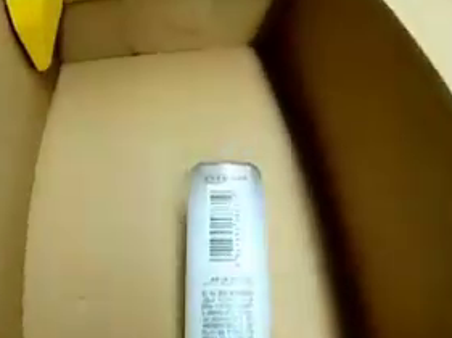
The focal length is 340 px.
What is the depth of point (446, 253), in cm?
8.4
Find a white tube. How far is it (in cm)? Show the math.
Pixel: (226, 271)
Edge pixels: (185, 328), (269, 328)
Size in pixels = 269 - 185 = 84 px
Physical size ≈ 2.7 cm
Depth = focal length * physical size / size in pixels = 340 * 2.7 / 84 = 10.9 cm
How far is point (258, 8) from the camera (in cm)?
17.5
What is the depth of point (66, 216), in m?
0.148
